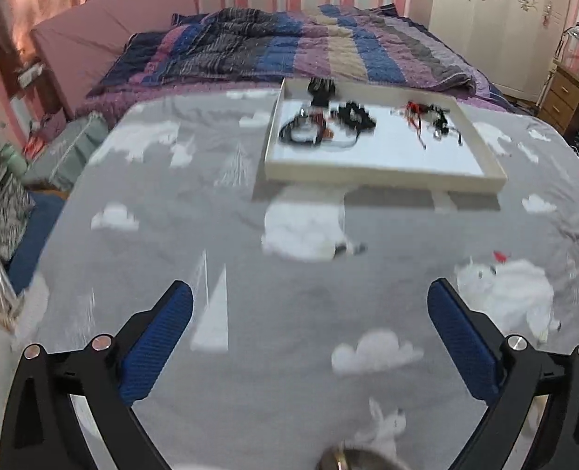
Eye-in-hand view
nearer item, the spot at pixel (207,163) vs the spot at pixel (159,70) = The spot at pixel (207,163).
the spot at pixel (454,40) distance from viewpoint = 177.8 cm.
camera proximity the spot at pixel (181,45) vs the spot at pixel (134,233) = The spot at pixel (134,233).
